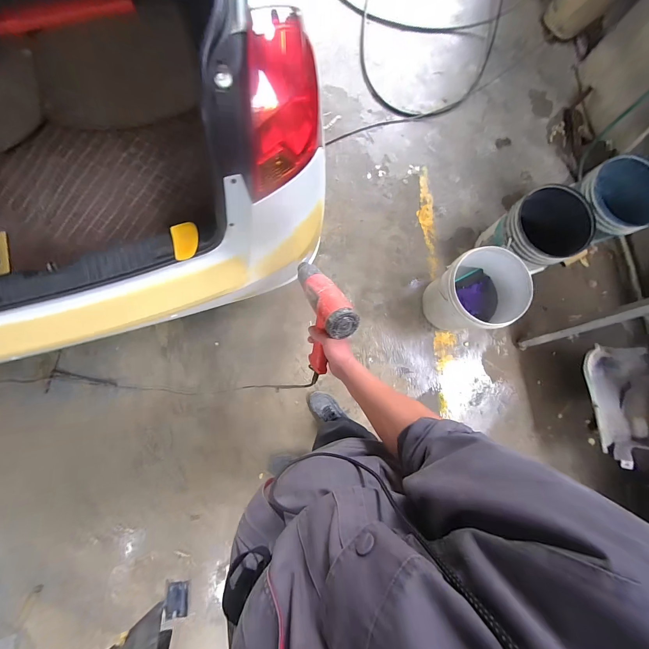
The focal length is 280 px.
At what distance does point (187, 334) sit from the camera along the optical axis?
135.9 cm

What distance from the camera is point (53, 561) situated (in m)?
1.289

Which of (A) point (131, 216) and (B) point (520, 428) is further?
(B) point (520, 428)

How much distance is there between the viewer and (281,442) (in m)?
1.321

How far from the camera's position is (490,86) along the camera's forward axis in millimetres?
1510

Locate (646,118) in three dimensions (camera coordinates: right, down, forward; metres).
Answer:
(1.515, -0.969, 1.321)

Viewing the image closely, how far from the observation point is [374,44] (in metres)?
1.653

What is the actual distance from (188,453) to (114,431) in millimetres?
368

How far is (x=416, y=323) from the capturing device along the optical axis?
4.771ft

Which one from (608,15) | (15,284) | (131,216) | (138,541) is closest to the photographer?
(15,284)

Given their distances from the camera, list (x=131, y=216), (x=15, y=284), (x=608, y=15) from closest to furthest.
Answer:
1. (x=15, y=284)
2. (x=131, y=216)
3. (x=608, y=15)

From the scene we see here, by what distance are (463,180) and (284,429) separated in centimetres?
157.4

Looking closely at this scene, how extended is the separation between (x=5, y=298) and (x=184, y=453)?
92.1cm

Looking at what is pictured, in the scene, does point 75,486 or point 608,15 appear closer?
point 75,486

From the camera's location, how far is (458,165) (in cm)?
150.8

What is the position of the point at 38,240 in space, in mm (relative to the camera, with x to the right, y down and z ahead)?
(-879, -259, 860)

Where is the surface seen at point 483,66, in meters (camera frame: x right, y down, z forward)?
(0.917, -1.485, 1.614)

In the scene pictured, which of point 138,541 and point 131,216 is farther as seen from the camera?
point 138,541

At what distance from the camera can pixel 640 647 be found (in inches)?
4.44

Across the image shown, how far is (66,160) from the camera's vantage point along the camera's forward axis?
34.12 inches

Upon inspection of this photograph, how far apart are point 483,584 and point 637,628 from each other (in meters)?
0.062

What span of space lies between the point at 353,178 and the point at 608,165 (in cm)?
120.6

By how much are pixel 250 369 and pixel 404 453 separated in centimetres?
108.4
